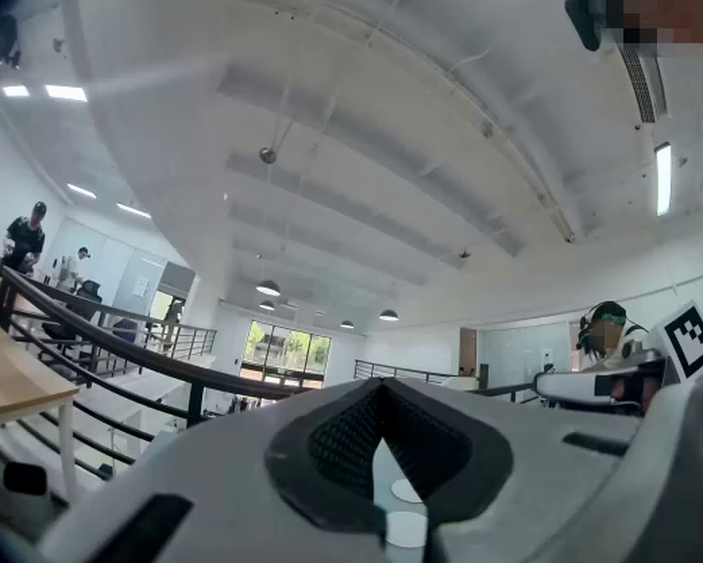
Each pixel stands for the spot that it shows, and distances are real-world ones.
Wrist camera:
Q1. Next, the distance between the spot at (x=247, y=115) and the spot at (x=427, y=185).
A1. approximately 3.02 m

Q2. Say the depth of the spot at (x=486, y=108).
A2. approximately 1.56 m

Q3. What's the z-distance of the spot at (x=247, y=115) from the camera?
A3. approximately 2.42 m

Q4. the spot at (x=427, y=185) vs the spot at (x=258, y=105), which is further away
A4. the spot at (x=427, y=185)

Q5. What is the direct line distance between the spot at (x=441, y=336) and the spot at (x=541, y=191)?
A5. approximately 4.74 m

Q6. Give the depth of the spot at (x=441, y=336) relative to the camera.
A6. approximately 5.76 m

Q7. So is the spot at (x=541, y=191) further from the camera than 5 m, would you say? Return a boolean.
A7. false

